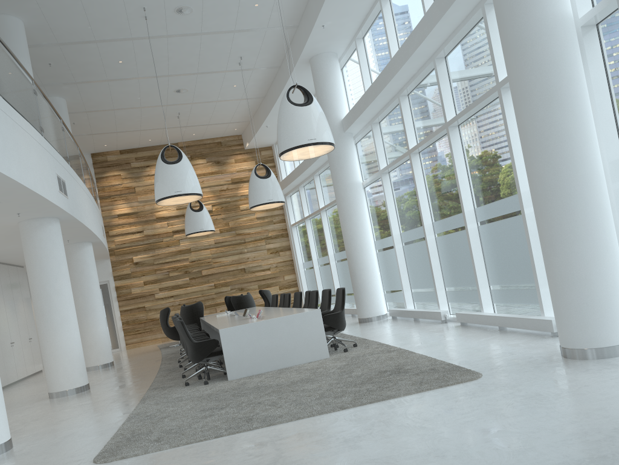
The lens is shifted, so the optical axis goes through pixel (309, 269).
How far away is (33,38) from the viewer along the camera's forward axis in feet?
33.7

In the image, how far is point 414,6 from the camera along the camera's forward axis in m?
9.06

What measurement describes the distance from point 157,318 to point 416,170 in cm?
1149

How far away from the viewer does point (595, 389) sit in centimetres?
401

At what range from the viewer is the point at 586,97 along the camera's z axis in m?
4.95

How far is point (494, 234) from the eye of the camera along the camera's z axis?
7885mm

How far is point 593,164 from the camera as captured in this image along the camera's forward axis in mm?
4889

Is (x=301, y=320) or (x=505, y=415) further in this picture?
(x=301, y=320)

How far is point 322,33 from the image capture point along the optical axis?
11.1 meters

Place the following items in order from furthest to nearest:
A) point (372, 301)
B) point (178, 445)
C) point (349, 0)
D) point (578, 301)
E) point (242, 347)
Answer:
point (372, 301), point (349, 0), point (242, 347), point (578, 301), point (178, 445)

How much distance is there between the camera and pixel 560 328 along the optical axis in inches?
203

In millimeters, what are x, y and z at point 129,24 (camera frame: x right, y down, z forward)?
(-3496, -4758, 10421)

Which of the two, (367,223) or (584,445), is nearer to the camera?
(584,445)

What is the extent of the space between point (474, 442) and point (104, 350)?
11369mm

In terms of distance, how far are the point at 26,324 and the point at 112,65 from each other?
7.58 meters

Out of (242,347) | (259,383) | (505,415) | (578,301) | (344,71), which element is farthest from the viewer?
(344,71)

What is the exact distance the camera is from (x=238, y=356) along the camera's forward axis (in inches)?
297

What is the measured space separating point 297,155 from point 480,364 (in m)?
4.26

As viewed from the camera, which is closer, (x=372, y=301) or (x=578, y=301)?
(x=578, y=301)

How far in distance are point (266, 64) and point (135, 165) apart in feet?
23.1

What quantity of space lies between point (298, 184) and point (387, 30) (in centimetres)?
791

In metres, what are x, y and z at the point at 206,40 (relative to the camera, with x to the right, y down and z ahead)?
(-2.24, -4.97, 11.67)

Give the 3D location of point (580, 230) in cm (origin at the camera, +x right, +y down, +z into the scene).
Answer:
(246, -35, 487)
